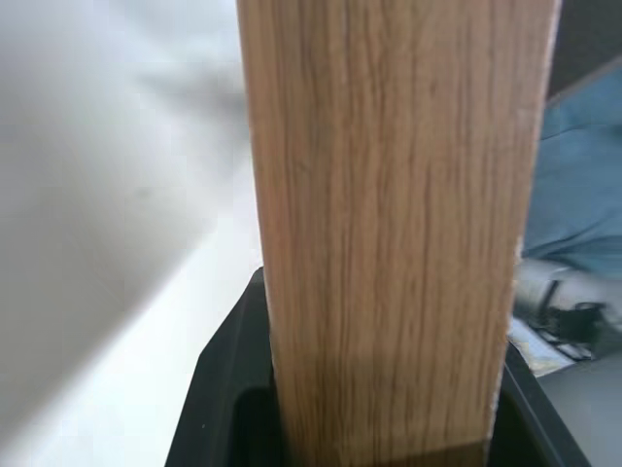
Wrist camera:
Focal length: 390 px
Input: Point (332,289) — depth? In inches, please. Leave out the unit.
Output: 2.0
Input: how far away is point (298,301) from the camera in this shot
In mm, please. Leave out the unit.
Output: 52
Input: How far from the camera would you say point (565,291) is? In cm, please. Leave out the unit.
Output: 34.0
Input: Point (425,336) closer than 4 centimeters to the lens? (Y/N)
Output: N
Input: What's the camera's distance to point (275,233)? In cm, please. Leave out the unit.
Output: 5.0
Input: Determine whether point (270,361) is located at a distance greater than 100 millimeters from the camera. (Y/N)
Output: N
